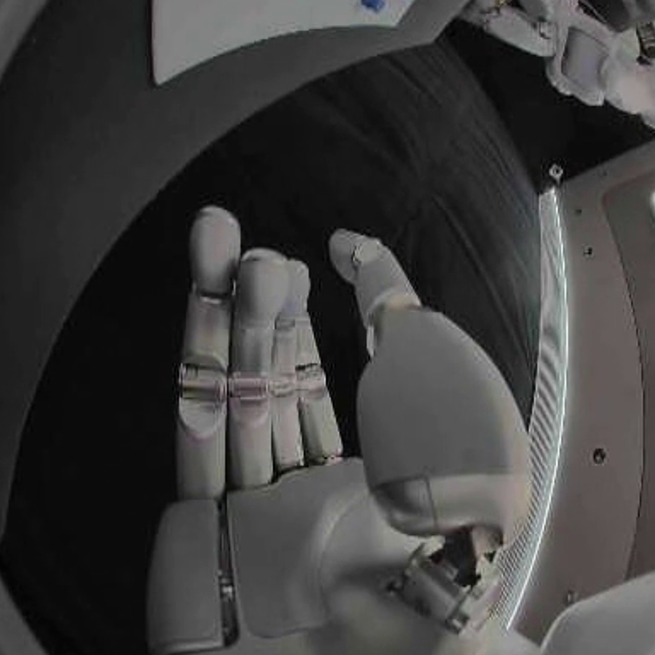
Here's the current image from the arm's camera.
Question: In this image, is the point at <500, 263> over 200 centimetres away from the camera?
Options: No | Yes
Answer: No

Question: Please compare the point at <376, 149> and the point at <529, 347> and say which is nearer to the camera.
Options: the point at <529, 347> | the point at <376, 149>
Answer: the point at <376, 149>

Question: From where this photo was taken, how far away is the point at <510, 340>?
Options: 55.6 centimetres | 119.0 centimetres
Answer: 119.0 centimetres

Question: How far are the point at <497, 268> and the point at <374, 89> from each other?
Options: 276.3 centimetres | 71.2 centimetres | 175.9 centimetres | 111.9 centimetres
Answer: 111.9 centimetres

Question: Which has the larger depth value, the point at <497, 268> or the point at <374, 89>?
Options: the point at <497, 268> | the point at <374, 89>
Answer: the point at <497, 268>

